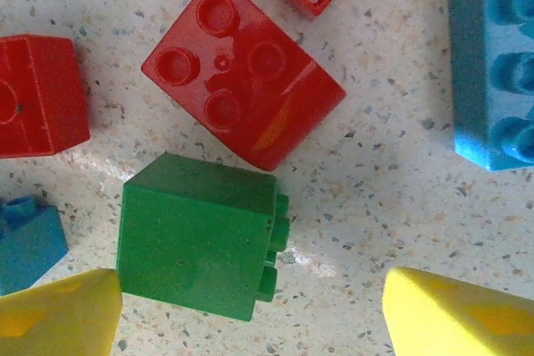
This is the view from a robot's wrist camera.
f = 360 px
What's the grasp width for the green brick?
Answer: 41 millimeters
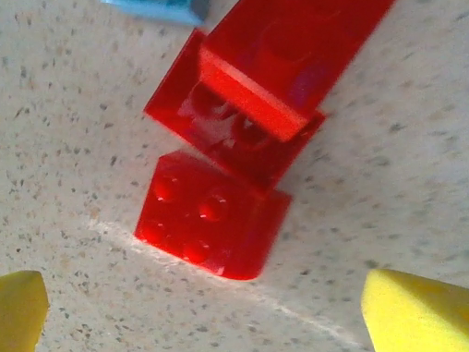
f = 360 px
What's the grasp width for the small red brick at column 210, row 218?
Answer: 32 millimeters
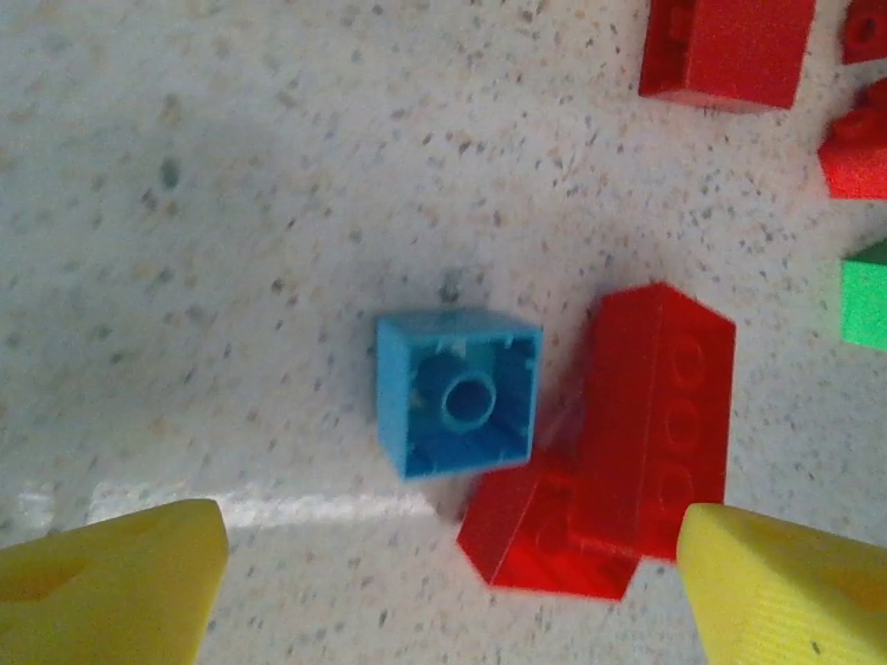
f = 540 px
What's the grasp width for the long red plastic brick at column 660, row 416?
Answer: 36 millimeters
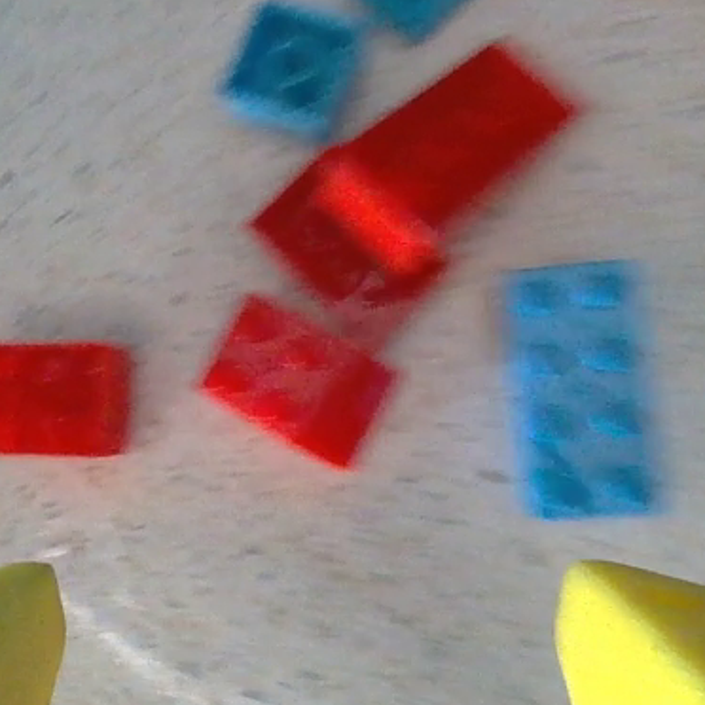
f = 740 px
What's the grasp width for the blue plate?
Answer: 32 millimeters
